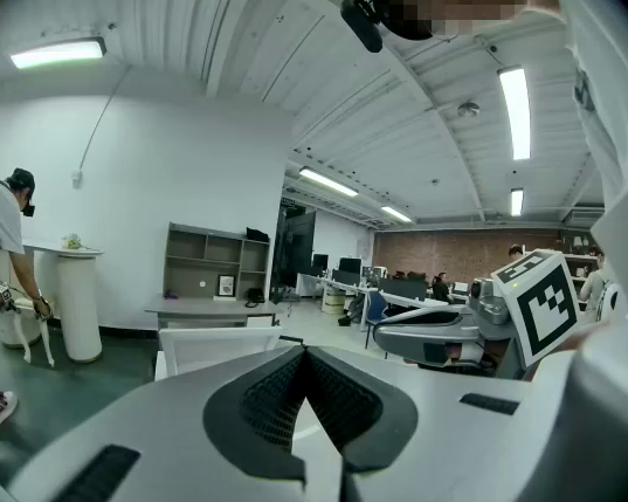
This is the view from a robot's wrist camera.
What is the distance between the camera and the spot at pixel (259, 111)? (Unit: m) Roughly is fine. Reply in plain English.
The depth is 1.6 m.
Give the depth of the desk near (212, 307) relative to the camera. (Unit: m) Roughly is fine. Reply in plain English.
1.2 m or so.
What distance separates the spot at pixel (393, 138) from the camera? (Unit: m) Roughly is fine. Reply in plain English.
Maybe 2.1 m.
What's the camera's distance to the spot at pixel (338, 204)? (Unit: m) Roughly is fine. Reply in plain English.
Somewhere near 4.7 m.
If I'm looking through this camera, how far away is the spot at pixel (188, 282)? (Unit: m) Roughly is fine. Reply in plain English.
Close to 1.3 m.
From the desk near (212, 307), how far is the spot at pixel (188, 282)? (Unit: m) Roughly is fine. Reply in plain English.
Straight line: 0.4 m.
The spot at pixel (328, 268) and the spot at pixel (280, 297): which one is nearer to the camera? Reply in plain English.
The spot at pixel (280, 297) is nearer the lens.
What's the depth of the spot at pixel (232, 316) in this frame? (Unit: m) Roughly is fine. Reply in plain English.
Looks like 1.1 m.
